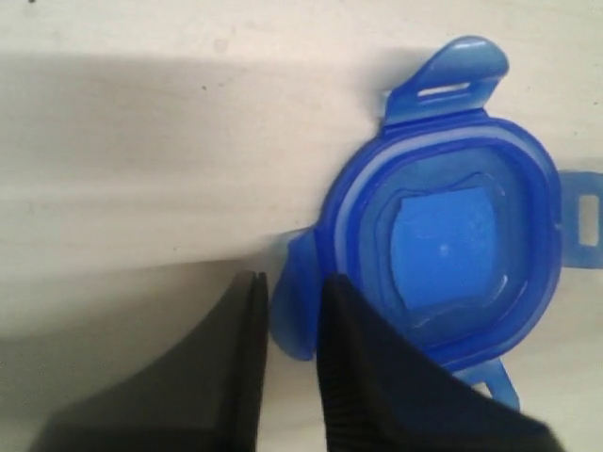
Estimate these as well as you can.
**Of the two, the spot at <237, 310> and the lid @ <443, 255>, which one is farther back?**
The lid @ <443, 255>.

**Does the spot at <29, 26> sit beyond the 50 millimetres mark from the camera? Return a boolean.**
True

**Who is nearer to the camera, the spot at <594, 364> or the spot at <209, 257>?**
The spot at <209, 257>.

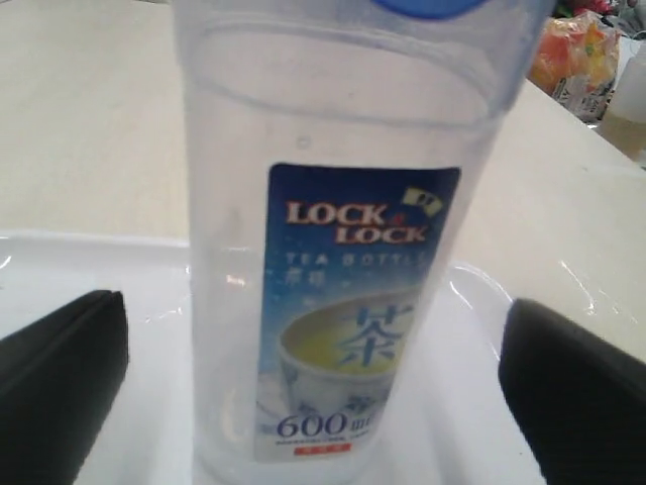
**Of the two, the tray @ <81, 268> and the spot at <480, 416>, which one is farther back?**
The tray @ <81, 268>.

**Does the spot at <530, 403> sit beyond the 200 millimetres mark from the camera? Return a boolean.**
False

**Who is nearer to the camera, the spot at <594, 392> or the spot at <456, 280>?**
The spot at <594, 392>.

